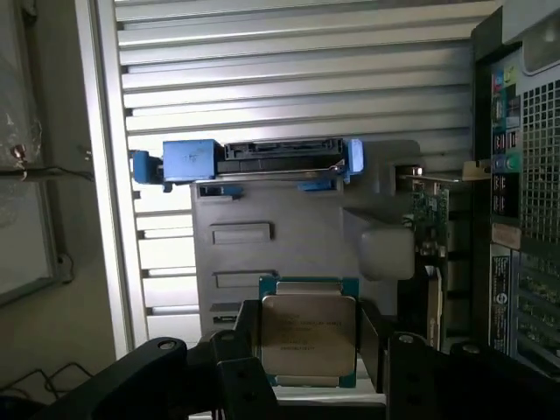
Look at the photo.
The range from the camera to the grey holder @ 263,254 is 33.0 centimeters.
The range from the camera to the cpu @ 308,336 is 13.7 centimeters.
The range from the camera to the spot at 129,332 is 35.7 centimeters.
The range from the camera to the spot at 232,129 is 33.0 centimeters.
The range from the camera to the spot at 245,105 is 32.7 centimeters.
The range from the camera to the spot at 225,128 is 33.0 centimeters.
